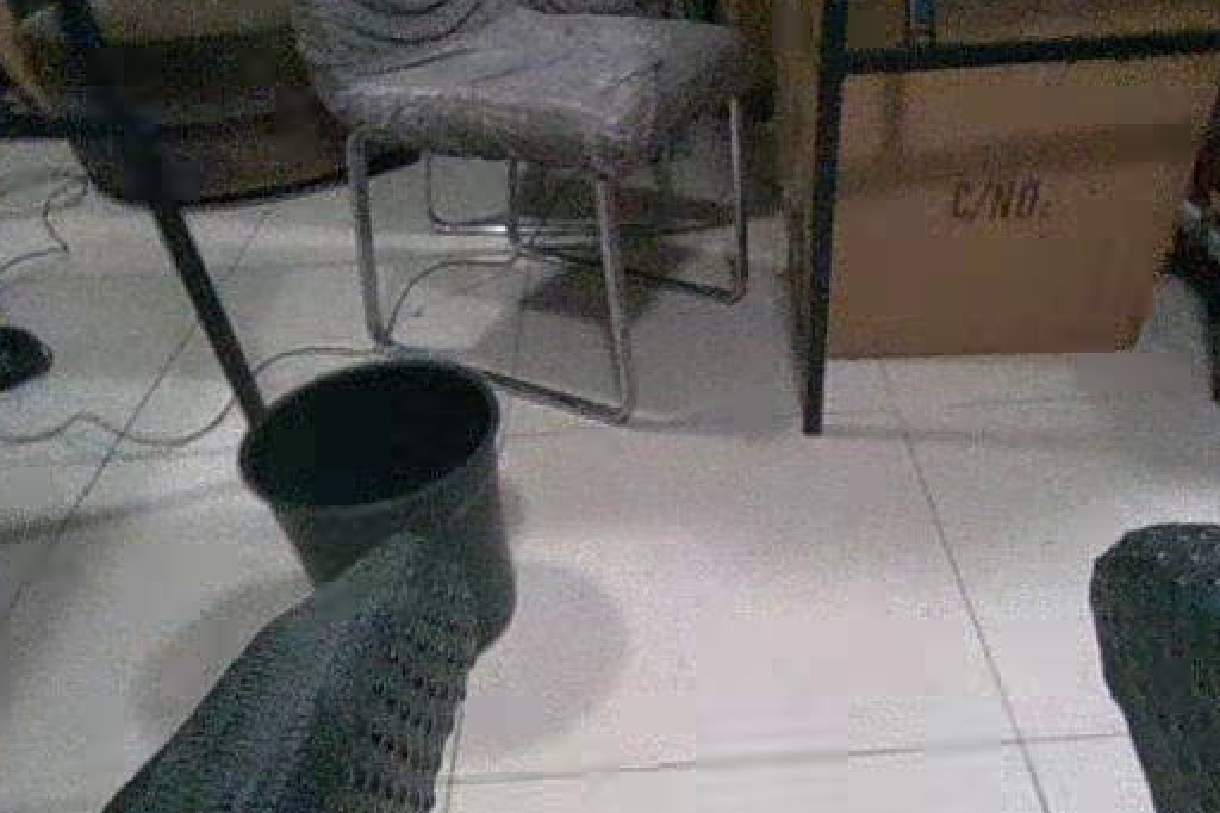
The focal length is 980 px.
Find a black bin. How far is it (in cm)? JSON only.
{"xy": [422, 435], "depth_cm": 105.3}
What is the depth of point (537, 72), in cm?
115.7
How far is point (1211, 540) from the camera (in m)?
0.087
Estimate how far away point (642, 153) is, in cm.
110.4
